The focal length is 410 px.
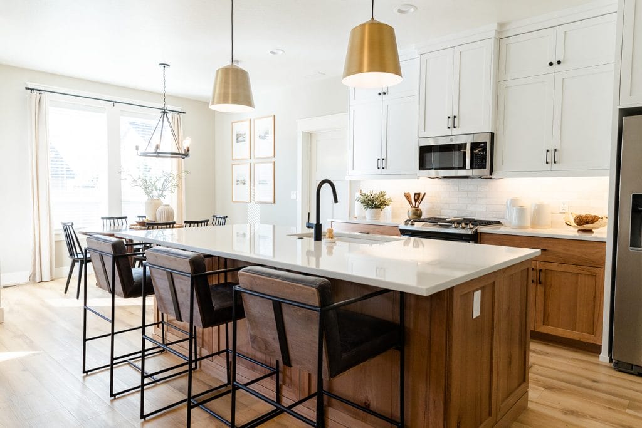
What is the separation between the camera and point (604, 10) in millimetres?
3287

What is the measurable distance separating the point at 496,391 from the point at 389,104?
11.1ft

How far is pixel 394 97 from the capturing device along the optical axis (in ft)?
15.2

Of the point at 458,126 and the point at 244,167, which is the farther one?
the point at 244,167

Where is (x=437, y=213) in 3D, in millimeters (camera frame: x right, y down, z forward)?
(1328, -7, 4695)

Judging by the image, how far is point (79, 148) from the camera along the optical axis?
5855 millimetres

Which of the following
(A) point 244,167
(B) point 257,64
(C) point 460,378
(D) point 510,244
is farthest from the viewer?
(A) point 244,167

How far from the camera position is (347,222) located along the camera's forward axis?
4812 mm

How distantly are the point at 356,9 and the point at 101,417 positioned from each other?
3451mm

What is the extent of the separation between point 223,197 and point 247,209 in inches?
29.5

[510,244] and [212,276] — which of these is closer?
[212,276]

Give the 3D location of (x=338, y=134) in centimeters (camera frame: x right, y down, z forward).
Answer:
(24, -108, 560)

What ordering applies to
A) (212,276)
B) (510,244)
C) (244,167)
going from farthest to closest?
(244,167)
(510,244)
(212,276)

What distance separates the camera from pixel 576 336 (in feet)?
10.7

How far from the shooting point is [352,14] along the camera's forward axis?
359cm

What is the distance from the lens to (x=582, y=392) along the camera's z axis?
2.61 meters

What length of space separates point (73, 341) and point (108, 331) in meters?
0.30

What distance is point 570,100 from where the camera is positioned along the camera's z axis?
3475mm

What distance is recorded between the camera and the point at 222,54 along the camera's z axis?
4.69 meters

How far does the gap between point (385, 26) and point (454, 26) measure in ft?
6.82

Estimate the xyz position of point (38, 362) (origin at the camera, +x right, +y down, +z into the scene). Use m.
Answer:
(-2.03, 1.07, 2.98)

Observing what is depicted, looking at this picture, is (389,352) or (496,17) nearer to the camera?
(389,352)

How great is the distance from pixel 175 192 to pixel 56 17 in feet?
11.2
